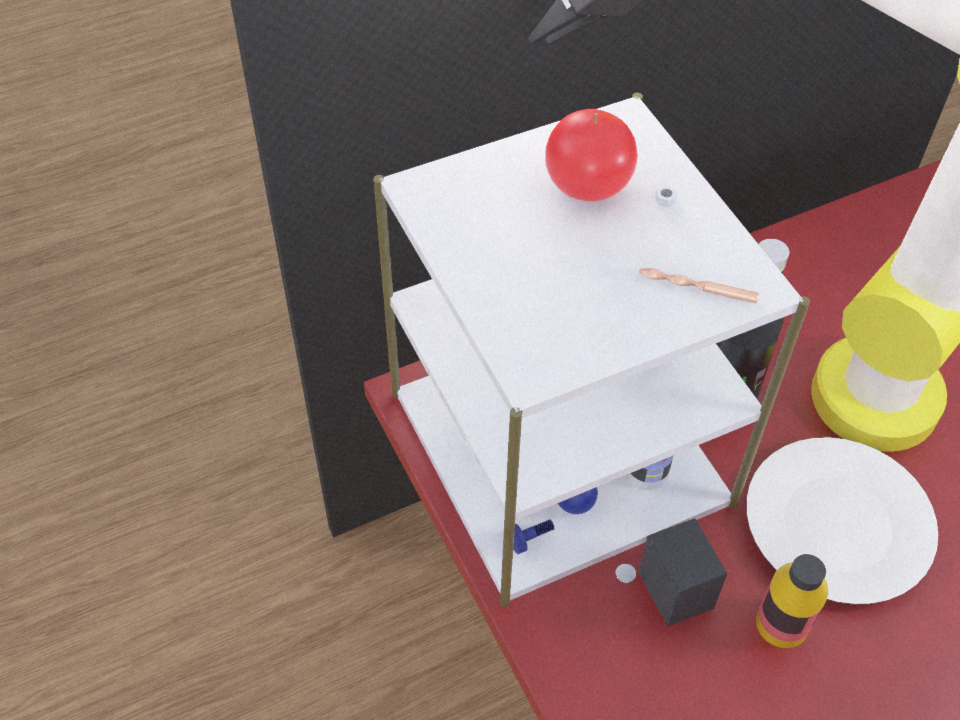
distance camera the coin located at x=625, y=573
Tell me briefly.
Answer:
The coin located at x=625, y=573 sits about 119 centimeters away.
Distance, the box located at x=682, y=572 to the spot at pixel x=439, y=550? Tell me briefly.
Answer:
They're about 97 centimeters apart.
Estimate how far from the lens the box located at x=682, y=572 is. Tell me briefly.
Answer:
Maybe 111 centimeters.
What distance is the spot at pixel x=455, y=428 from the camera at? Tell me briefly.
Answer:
That's 128 centimeters.
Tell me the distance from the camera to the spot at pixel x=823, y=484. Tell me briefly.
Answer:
Maybe 125 centimeters.
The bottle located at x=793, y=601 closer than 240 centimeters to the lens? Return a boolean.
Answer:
true
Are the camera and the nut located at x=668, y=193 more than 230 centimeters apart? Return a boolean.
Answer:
false
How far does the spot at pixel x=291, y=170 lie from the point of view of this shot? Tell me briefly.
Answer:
It's about 138 centimeters away.
